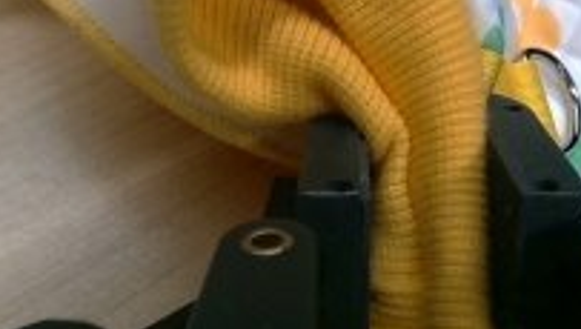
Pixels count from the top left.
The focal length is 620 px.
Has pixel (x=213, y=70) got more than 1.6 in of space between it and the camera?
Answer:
Yes
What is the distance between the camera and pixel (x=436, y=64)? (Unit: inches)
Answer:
3.3
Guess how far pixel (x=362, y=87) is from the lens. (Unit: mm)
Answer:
88
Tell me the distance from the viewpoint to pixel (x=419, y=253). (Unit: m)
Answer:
0.089
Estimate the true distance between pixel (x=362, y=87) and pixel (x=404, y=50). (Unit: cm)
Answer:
0.8
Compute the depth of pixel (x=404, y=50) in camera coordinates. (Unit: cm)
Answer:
8.5
